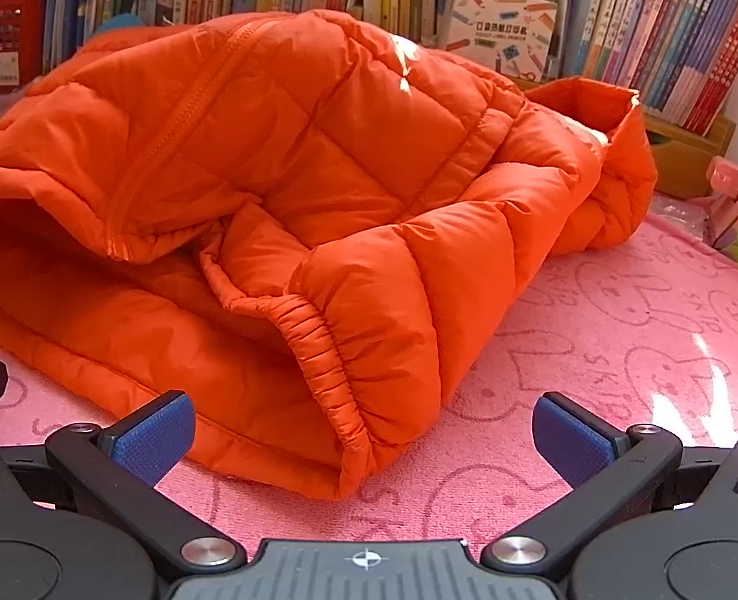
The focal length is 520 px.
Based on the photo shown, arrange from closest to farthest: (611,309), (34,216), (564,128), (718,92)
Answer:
(34,216)
(564,128)
(611,309)
(718,92)

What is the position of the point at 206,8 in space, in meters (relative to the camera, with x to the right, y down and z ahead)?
(-0.188, -0.334, 0.522)

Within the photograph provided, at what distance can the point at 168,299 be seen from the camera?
0.241m

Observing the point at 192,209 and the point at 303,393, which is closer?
the point at 303,393

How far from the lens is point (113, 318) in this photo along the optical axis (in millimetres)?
222

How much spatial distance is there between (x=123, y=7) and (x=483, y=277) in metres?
0.527

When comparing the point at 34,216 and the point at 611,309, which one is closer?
the point at 34,216

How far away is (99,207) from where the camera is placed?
21.0 cm

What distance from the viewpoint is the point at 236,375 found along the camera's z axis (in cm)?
21.1

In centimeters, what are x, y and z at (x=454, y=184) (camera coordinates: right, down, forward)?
(4.6, -6.1, 27.3)

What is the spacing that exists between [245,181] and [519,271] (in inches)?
5.75

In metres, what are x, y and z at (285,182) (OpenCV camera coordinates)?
(-0.044, -0.061, 0.271)

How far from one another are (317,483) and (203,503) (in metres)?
0.044

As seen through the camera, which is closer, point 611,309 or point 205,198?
point 205,198

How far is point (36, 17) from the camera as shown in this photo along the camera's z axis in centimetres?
45.9

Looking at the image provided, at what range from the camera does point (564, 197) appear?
0.788ft

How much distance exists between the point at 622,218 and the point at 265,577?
1.318ft

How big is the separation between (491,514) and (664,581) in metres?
0.158

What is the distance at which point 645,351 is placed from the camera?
30.7 centimetres

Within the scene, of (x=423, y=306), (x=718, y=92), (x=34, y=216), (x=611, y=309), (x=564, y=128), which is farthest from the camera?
(x=718, y=92)

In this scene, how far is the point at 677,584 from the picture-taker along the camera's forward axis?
0.152 ft

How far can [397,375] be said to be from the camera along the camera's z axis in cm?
18.9

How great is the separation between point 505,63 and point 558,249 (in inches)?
10.73
